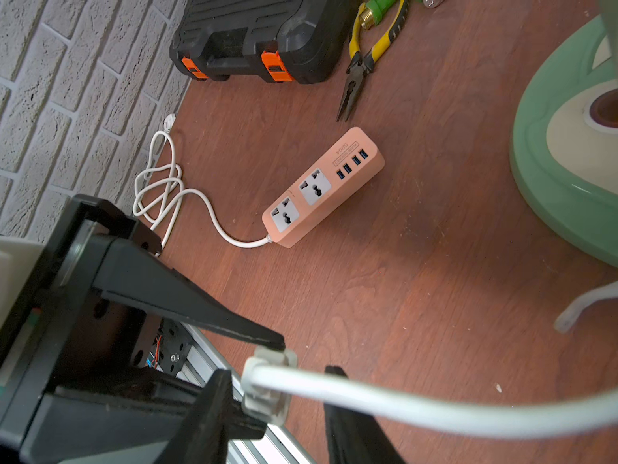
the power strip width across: 56 mm
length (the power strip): 159 mm
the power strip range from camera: 299 mm
